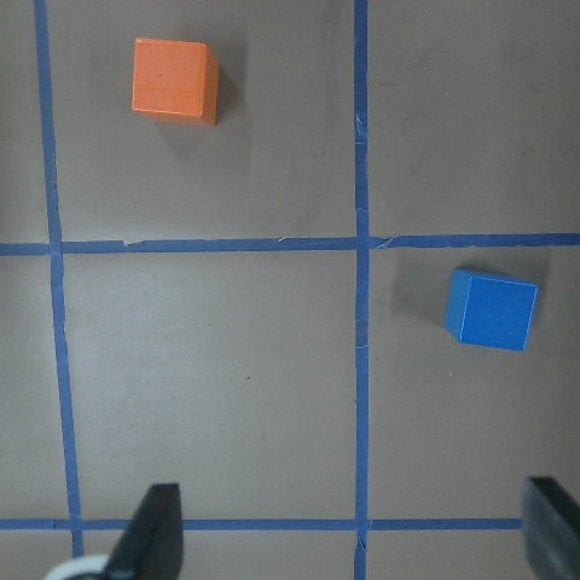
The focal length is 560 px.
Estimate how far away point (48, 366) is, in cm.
46.3
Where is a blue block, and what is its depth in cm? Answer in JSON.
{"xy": [491, 307], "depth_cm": 39.4}
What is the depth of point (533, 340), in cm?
44.9
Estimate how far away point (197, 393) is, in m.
0.46
